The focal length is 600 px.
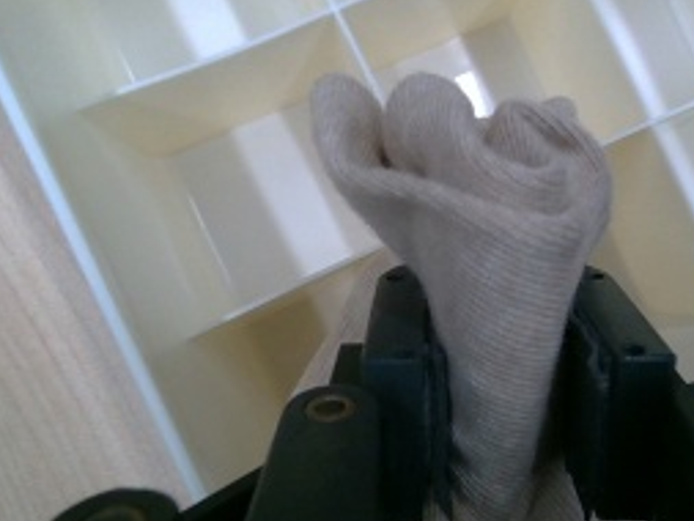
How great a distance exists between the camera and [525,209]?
75 millimetres

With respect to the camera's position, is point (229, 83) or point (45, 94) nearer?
point (45, 94)

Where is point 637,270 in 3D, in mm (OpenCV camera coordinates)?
(94, 3, 182)

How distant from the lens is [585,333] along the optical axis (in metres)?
0.076

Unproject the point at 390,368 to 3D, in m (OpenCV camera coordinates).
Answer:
(0.006, 0.013, 0.074)

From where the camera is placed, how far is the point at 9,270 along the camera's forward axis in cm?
19.0

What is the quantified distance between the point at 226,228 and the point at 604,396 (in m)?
0.140

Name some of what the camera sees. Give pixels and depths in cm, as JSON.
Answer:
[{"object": "rolled beige sock", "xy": [481, 215], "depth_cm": 7.5}]

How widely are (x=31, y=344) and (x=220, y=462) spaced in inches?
3.72

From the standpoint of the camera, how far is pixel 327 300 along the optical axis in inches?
7.33

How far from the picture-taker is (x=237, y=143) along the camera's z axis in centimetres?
19.1

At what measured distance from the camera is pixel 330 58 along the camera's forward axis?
0.561 ft

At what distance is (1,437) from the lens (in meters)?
0.186

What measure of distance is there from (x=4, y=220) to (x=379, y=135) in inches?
5.69

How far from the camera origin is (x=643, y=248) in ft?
0.570

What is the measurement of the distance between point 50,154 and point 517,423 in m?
0.094

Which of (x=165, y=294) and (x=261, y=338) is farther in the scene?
(x=261, y=338)

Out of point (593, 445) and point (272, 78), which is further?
point (272, 78)
